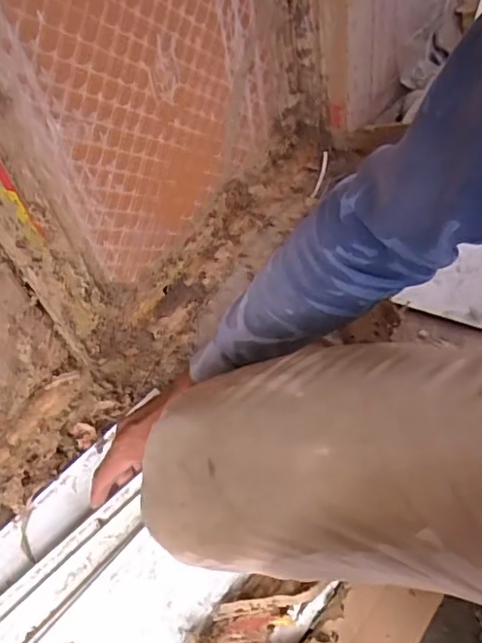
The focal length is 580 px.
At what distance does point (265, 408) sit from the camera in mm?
395

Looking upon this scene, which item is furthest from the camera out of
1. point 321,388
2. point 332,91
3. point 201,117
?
point 332,91

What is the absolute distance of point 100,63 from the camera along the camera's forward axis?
0.55 meters

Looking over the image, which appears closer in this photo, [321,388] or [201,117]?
[321,388]

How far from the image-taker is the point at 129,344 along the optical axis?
765 millimetres

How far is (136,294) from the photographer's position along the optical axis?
74.1 cm

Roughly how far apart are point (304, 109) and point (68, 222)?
47.3cm

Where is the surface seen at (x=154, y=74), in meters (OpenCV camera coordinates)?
(-0.096, -0.268, 0.622)

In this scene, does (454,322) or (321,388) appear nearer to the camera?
(321,388)

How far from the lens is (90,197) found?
611mm

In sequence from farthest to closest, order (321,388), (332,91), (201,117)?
(332,91) → (201,117) → (321,388)

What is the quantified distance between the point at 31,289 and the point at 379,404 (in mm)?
396

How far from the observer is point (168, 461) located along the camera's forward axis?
15.32 inches

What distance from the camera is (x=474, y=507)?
36.8cm

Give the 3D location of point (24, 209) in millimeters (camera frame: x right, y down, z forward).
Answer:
(-208, -107, 538)

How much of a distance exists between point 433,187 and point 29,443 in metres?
0.55

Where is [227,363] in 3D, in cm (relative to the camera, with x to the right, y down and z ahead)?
(-1.4, 3.9, 53.5)

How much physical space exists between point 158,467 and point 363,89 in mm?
691

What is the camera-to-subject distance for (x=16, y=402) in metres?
0.68

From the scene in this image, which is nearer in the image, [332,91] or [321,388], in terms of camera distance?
[321,388]

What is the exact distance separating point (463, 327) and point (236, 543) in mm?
507

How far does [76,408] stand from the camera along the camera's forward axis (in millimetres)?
700

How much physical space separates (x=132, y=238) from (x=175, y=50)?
0.714 feet
